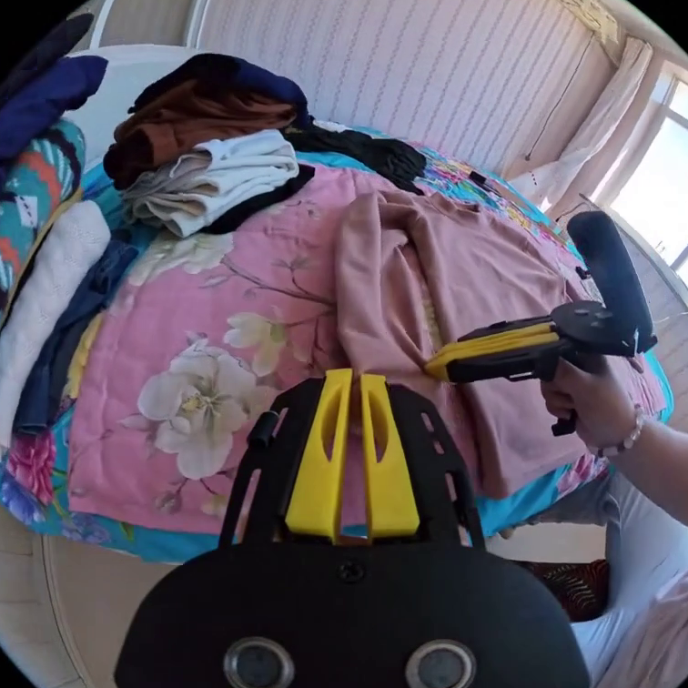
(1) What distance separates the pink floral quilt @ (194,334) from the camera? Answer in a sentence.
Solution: I'd estimate 24.4cm.
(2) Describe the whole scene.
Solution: A bed with bright floral bedding has stacks of folded clothes and a dusty pink long-sleeved top spread out on it. A black gripper with yellow jaws is in the foreground, and a hand on the right holds another gripper against the pink top. Behind the bed are a pale patterned wall and a bright window with a light curtain.
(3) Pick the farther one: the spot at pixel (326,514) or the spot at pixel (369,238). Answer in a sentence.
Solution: It's the spot at pixel (369,238).
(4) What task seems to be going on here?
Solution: Folding clothes on a bed.
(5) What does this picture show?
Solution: Two black and yellow grippers, one held by a person's hand, are over a bed with a pink top laid out and piles of folded clothes.
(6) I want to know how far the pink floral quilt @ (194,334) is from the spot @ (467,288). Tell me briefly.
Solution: Close to 40.2cm.
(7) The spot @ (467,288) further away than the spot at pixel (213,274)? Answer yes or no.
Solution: Yes.
